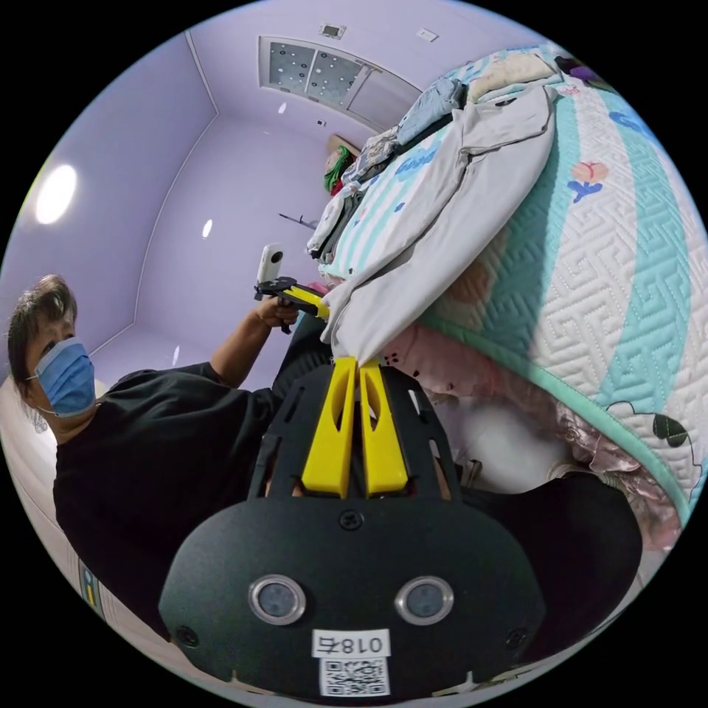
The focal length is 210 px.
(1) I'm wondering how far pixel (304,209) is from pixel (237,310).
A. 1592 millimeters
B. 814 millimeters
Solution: A.
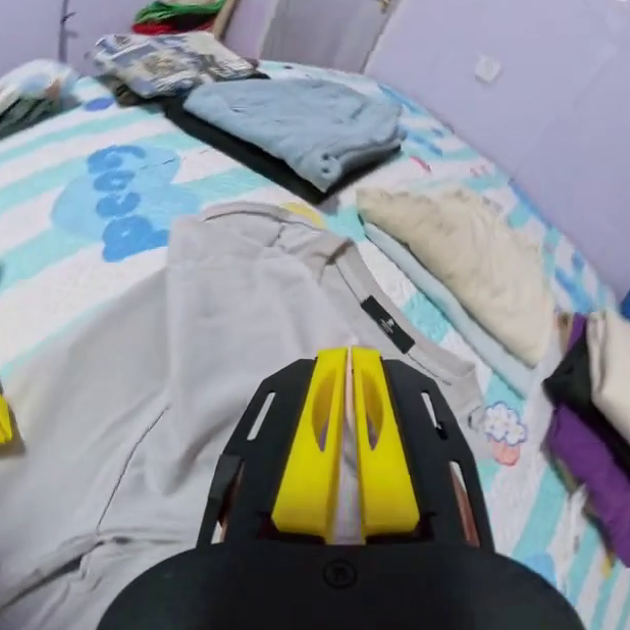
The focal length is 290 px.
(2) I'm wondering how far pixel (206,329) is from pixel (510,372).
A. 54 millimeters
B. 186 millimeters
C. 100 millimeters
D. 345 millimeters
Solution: D.
